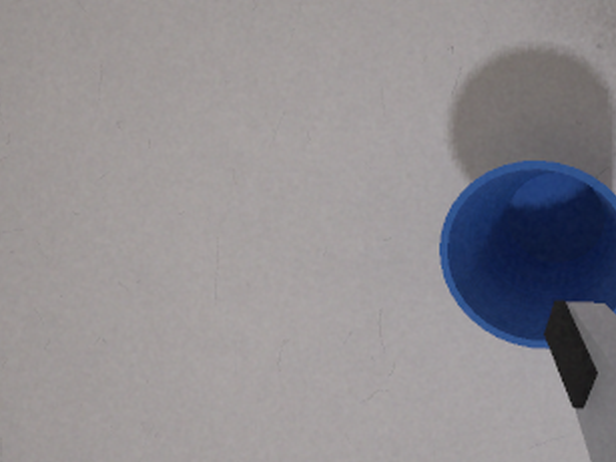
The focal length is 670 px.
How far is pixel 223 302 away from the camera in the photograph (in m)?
0.401

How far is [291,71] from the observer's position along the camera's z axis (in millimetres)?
354

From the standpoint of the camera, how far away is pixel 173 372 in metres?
0.428

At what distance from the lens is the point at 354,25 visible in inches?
13.17

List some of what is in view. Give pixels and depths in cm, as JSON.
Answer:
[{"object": "cup", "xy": [536, 248], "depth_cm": 31.4}]
